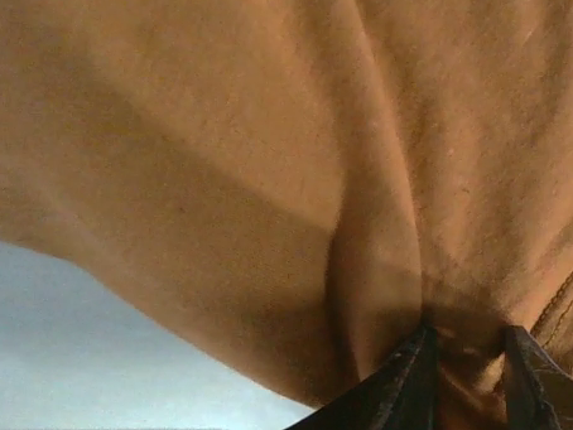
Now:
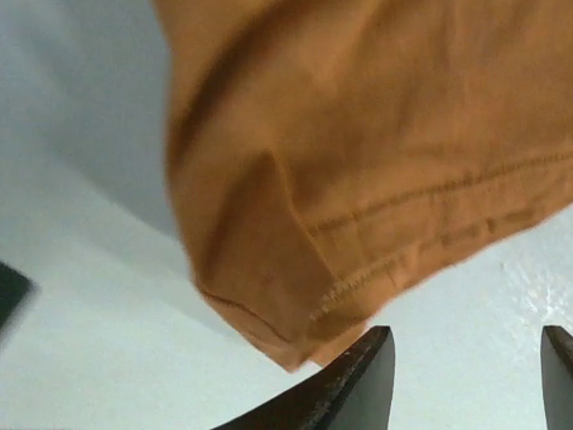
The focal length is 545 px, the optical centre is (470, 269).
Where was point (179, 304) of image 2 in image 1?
out of view
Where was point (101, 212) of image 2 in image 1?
out of view
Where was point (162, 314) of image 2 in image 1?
out of view
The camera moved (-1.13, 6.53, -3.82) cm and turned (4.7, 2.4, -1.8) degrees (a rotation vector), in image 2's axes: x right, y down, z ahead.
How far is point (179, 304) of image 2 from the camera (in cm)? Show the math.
Same point in image 1: out of view, so can't triangulate
Depth ≈ 17.6 cm
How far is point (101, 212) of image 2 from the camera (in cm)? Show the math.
Same point in image 1: out of view, so can't triangulate
Depth ≈ 15.6 cm
